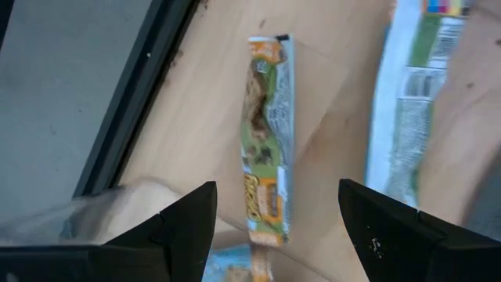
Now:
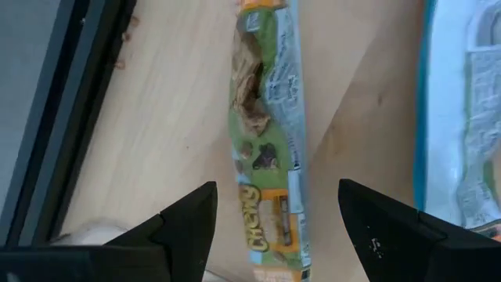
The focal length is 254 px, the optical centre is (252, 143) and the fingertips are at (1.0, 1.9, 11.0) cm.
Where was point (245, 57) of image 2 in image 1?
[255, 87]
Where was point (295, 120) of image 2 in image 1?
[286, 133]
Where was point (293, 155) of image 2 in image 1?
[283, 157]
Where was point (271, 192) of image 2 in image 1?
[266, 180]
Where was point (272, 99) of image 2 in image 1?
[271, 117]
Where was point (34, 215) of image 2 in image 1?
[105, 173]
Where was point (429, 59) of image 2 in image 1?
[375, 101]
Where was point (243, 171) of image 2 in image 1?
[248, 165]
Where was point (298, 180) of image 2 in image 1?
[284, 174]
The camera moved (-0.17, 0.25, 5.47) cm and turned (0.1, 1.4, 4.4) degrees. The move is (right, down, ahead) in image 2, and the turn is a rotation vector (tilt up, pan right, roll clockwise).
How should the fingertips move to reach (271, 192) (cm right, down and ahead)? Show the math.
In image 1: (266, 180)
Lens distortion: small
Corrected for the turn = (266, 180) rotated by (-0.1, -1.4, -4.4) degrees = (263, 179)
Disparity in y = 179 - 192 = -13 px
Pixels from centre = 179 - 143 = 36 px
Depth = (focal length * move down - pixels from centre * move ahead) / disparity = (254 * 0.25 - 36 * 5.47) / (-13) = (63.5 - 196.92) / (-13) = -133.42 / (-13) = 10.3 cm
Right of the camera = (x - centre x) * depth / focal length = (271 - 252) * 10.3 / 254 = 0.8 cm
Down from the camera = (y - centre y) * depth / focal length = (192 - 143) * 10.3 / 254 = 2.0 cm
From the fingertips = (right, down, depth) - fingertips = (0.8, 2.0, 10.3) - (1.0, 1.9, 11.0) = (-0.2, 0.1, -0.7) cm
Would closing now pinch that exact spot? yes
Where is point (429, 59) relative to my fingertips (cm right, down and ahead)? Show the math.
In image 1: (375, 101)
Lens distortion: small
Corrected for the turn = (375, 101) rotated by (-0.1, -1.4, -4.4) degrees = (364, 93)
Disparity in x = 364 - 429 = -65 px
Pixels from centre = 364 - 252 = 112 px
Depth = (focal length * move right - pixels from centre * move ahead) / disparity = (254 * (-0.17) - 112 * 5.47) / (-65) = (-43.18 - 612.64) / (-65) = -655.82 / (-65) = 10.1 cm
Right of the camera = (x - centre x) * depth / focal length = (429 - 252) * 10.1 / 254 = 7.0 cm
Down from the camera = (y - centre y) * depth / focal length = (59 - 143) * 10.1 / 254 = -3.3 cm
From the fingertips = (right, down, depth) - fingertips = (7.0, -3.3, 10.1) - (1.0, 1.9, 11.0) = (6.0, -5.2, -0.9) cm
Would closing now pinch that exact spot? no
